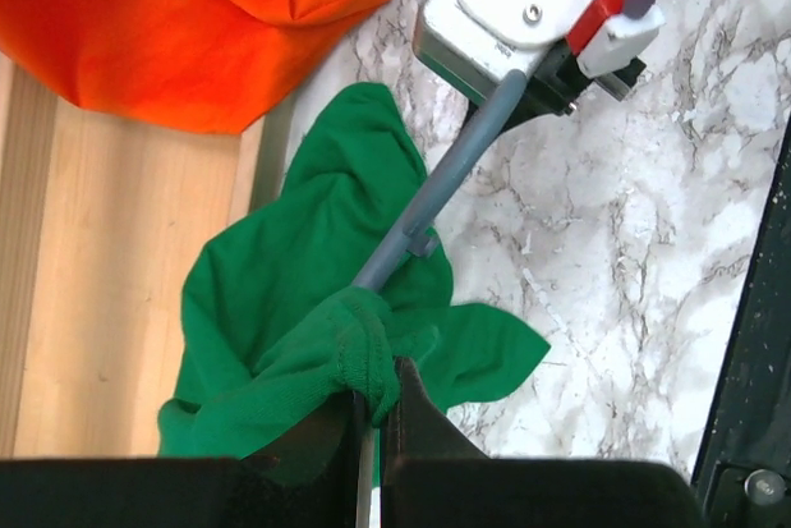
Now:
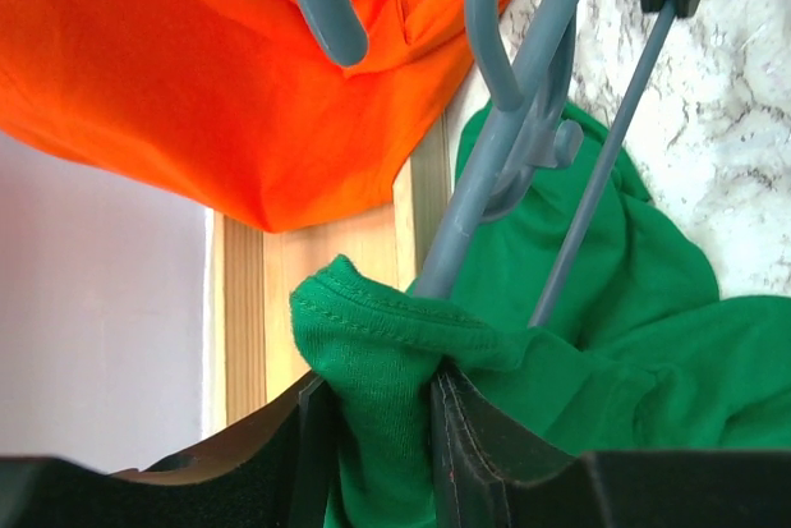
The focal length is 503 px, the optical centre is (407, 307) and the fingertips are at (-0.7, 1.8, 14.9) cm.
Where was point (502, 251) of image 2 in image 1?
[323, 219]
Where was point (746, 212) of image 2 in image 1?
[482, 252]
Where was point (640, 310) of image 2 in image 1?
[405, 292]
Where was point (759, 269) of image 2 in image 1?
[477, 289]
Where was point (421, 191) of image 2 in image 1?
[265, 146]
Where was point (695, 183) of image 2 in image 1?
[461, 221]
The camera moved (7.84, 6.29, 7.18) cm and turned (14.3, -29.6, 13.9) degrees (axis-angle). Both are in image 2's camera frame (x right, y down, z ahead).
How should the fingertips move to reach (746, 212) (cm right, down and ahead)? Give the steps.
Match in image 1: (482, 252)
Lens distortion: small
Without the rotation = (482, 252) rotated by (-14.3, 29.6, -13.9) degrees = (795, 324)
Disparity in y = 324 − 212 = 112 px
Pixels from centre = 324 − 307 = 17 px
Depth = (focal length × move down − pixels from centre × move ahead) / disparity = (503 × 6.29 − 17 × 7.18) / 112 = (3163.87 − 122.06) / 112 = 3041.81 / 112 = 27.2 cm
Right of the camera ≈ 18.7 cm
Down from the camera ≈ -5.2 cm
Offset = (right, down, depth) − fingertips = (18.7, -5.2, 27.2) − (-0.7, 1.8, 14.9) = (19.4, -7.0, 12.3) cm
Would the fingertips close on that exact spot? no
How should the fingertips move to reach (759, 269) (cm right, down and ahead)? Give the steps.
Match in image 1: (477, 289)
Lens distortion: small
Without the rotation = (477, 289) rotated by (-14.3, 29.6, -13.9) degrees = (806, 370)
Disparity in y = 370 − 269 = 101 px
Pixels from centre = 370 − 307 = 63 px
Depth = (focal length × move down − pixels from centre × move ahead) / disparity = (503 × 6.29 − 63 × 7.18) / 101 = (3163.87 − 452.34) / 101 = 2711.53 / 101 = 26.8 cm
Right of the camera ≈ 19.1 cm
Down from the camera ≈ -2.1 cm
Offset = (right, down, depth) − fingertips = (19.1, -2.1, 26.8) − (-0.7, 1.8, 14.9) = (19.8, -3.9, 11.9) cm
Would the fingertips close on that exact spot? no
